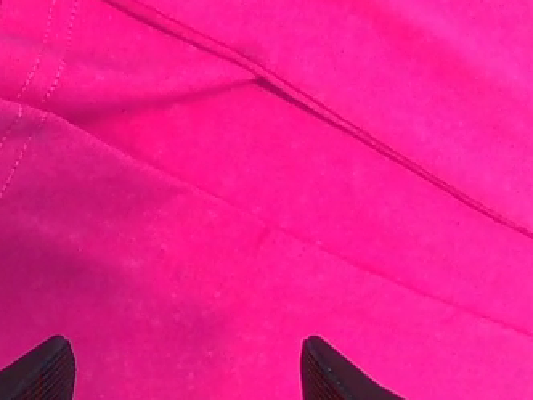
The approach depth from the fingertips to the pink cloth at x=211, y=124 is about 4 in.
